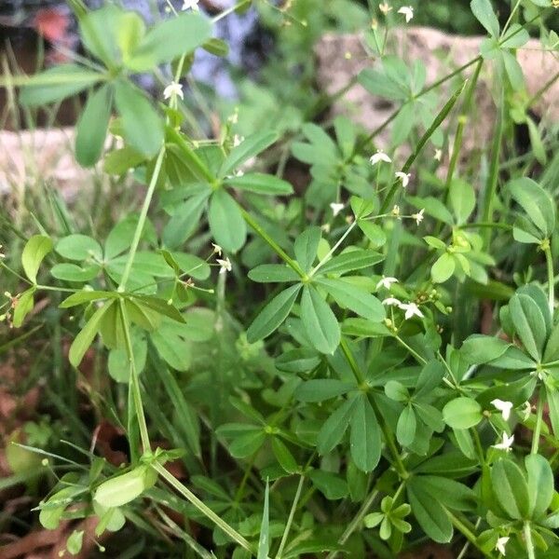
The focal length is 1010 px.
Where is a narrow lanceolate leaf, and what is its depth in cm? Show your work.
Pixel: (93, 127)
Endpoints: (83, 166), (103, 86)
Span in pixels = √((103 - 83)² + (166 - 86)²) = 82 px
Physical span ≈ 2.4 cm
Distance = focal length · physical span / span in pixels = 1010 · 2.4 / 82 = 29.6 cm
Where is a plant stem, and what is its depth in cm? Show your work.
Pixel: (135, 377)
Endpoints: (120, 299), (146, 450)
Span in pixels = √((146 - 120)² + (450 - 299)²) = 153 px
Physical span ≈ 5.0 cm
Distance = focal length · physical span / span in pixels = 1010 · 5.0 / 153 = 33.0 cm
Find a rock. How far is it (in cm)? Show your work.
Pixel: (438, 66)
Endpoints: (319, 70), (557, 87)
Span in pixels = √((557 - 319)² + (87 - 70)²) = 239 px
Physical span ≈ 15.5 cm
Distance = focal length · physical span / span in pixels = 1010 · 15.5 / 239 = 65.5 cm
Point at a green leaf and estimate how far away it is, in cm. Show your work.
Pixel: (170, 41)
Endpoints: (127, 64), (209, 20)
Span in pixels = √((209 - 127)² + (64 - 20)²) = 93 px
Physical span ≈ 2.6 cm
Distance = focal length · physical span / span in pixels = 1010 · 2.6 / 93 = 28.2 cm
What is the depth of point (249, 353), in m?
0.46
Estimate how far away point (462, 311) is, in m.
0.47
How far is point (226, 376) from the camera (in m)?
0.46
